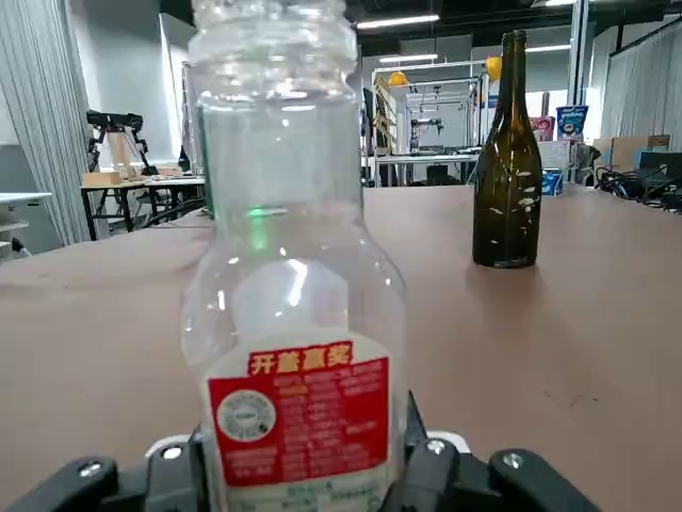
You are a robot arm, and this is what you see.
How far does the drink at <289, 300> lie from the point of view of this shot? 0.099 metres.
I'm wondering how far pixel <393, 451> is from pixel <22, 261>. 0.801 metres.
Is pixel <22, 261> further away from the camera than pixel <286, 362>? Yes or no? Yes.
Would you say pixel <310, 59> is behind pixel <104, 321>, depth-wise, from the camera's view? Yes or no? No.
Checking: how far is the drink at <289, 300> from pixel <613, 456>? 0.215 metres.
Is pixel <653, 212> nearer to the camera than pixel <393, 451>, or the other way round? Pixel <393, 451>.
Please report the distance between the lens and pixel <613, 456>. 0.215 metres.
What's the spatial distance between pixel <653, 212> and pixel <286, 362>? 1.075 metres.
